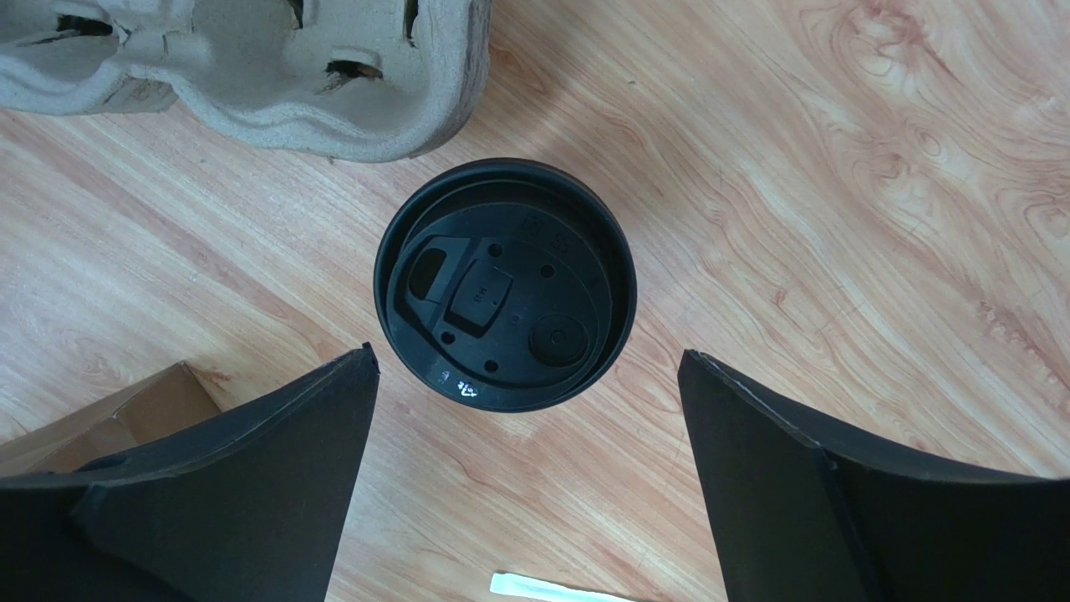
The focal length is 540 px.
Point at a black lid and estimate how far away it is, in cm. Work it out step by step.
Position in the image: (503, 262)
Opposite edges: (374, 285), (635, 285)
Apparent size = 635 - 374 = 261 px
True size ≈ 8.4 cm
Depth = focal length × true size / apparent size = 540 × 8.4 / 261 = 17.4 cm
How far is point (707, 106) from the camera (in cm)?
24.1
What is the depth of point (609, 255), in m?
0.167
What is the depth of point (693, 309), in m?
0.277
